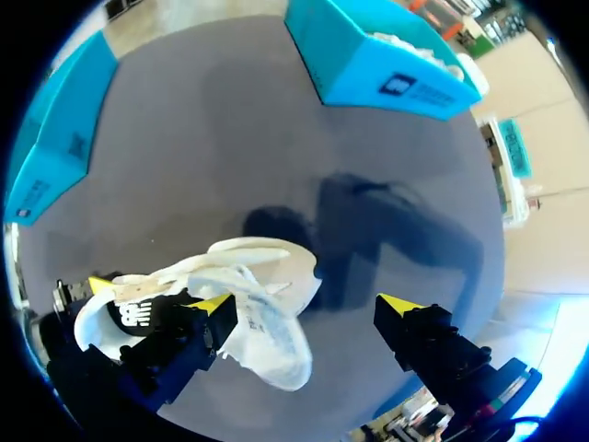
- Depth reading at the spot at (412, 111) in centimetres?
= 30.6
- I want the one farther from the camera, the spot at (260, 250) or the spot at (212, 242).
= spot at (212, 242)
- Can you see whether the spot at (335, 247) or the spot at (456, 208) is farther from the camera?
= spot at (456, 208)
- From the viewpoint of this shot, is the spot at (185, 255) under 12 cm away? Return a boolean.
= False
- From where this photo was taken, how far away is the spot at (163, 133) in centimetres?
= 19.0
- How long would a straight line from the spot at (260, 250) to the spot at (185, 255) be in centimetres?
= 10.9
